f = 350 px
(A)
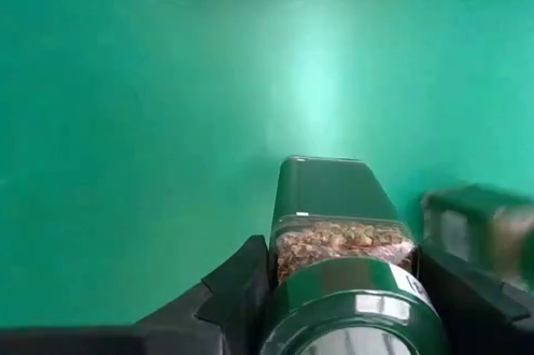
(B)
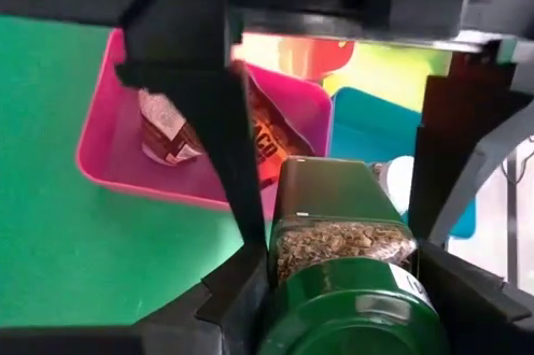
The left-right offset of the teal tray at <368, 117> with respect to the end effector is 2.1 inches to the right.
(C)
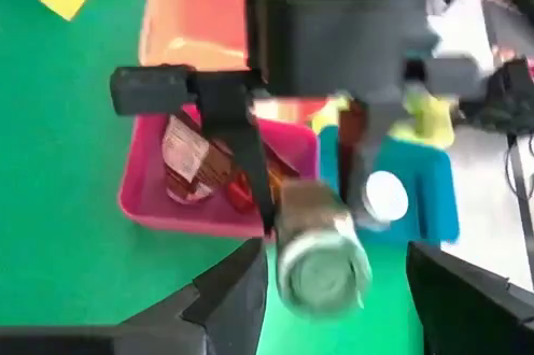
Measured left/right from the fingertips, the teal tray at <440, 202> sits 6.3 inches to the right.
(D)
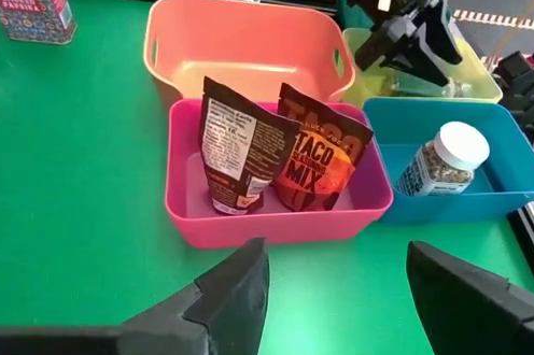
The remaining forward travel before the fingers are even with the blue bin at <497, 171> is 11.9 inches.
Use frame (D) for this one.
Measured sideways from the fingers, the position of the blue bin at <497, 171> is 8.4 inches to the right.
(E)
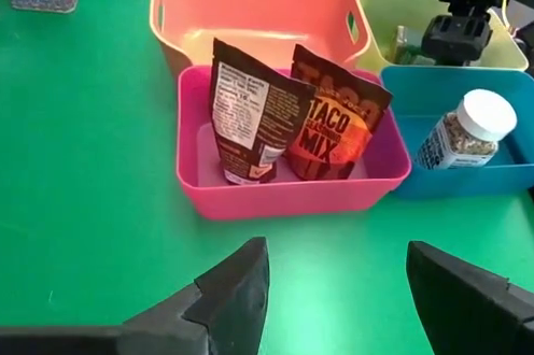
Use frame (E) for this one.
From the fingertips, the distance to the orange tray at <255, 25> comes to 15.5 inches.
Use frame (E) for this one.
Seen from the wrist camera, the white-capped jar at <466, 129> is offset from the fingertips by 4.5 inches to the right.
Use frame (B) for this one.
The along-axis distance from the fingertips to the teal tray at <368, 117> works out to 11.4 inches.
